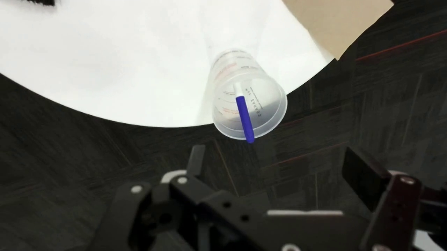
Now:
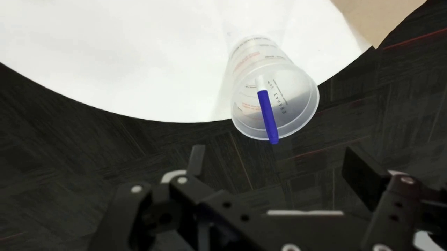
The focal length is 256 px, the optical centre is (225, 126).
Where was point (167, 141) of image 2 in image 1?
[152, 150]
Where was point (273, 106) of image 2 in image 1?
[249, 110]
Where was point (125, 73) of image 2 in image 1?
[117, 82]
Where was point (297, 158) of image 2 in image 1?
[280, 164]
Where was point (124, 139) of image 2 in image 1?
[110, 149]
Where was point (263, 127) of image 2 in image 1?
[241, 128]
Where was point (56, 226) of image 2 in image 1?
[37, 241]
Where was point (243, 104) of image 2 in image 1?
[223, 109]
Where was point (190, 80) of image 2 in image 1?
[175, 88]
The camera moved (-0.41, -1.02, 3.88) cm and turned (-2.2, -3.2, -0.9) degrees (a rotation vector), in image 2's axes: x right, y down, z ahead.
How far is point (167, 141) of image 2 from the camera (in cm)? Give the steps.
Match in image 1: (152, 150)
Lens distortion: small
With the camera's turn undone = (152, 150) rotated by (2.2, 3.2, 0.9) degrees = (167, 139)
Disparity in y = 139 - 141 = -2 px, too small to triangulate
Depth by eye ~ 143.5 cm
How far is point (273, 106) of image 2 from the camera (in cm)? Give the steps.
Match in image 1: (249, 110)
Lens distortion: small
With the camera's turn undone = (249, 110) rotated by (2.2, 3.2, 0.9) degrees = (264, 100)
Disparity in x = 264 - 273 = -9 px, too small to triangulate
Depth by eye ~ 29.7 cm
